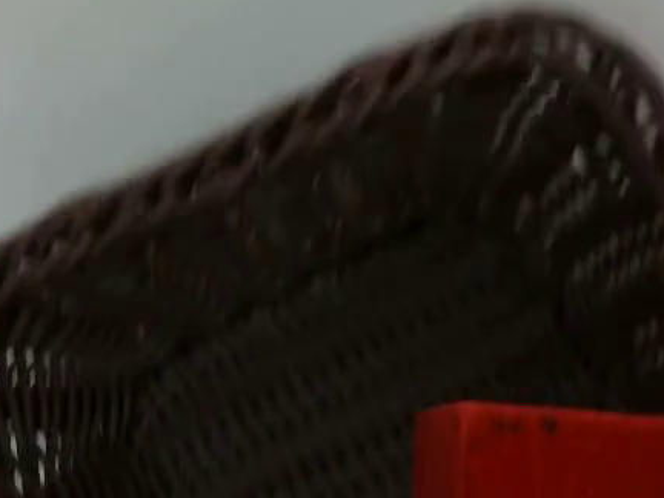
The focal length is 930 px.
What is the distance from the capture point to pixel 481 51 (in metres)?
0.22

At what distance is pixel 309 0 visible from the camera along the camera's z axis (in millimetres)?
282

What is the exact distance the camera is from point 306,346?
0.862ft

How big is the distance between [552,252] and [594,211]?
1.6cm

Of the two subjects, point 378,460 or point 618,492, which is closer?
point 618,492

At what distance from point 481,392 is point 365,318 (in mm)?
38

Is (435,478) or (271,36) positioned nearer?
(435,478)

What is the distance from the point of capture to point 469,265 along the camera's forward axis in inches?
10.42

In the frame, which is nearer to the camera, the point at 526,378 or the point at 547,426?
the point at 547,426

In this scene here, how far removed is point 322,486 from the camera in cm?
25.9

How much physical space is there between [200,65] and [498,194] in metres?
0.10

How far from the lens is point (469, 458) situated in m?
0.10

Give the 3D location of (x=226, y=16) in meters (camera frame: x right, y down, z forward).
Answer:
(-0.031, -0.069, 0.281)

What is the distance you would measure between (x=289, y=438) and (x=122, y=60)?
0.400 ft

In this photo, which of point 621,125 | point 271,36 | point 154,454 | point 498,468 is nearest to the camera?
point 498,468

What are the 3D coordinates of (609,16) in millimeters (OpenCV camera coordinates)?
(79, -66, 282)

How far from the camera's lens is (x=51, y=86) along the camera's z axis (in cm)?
27.9

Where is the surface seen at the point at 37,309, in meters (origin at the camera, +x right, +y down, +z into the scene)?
(-0.072, 0.015, 0.224)

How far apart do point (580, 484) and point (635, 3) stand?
8.46 inches

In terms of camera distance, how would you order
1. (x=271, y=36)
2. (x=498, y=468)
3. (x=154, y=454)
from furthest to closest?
(x=271, y=36), (x=154, y=454), (x=498, y=468)

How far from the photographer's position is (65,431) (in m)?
0.24

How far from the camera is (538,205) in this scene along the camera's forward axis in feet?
0.86

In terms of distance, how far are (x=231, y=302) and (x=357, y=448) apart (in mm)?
54
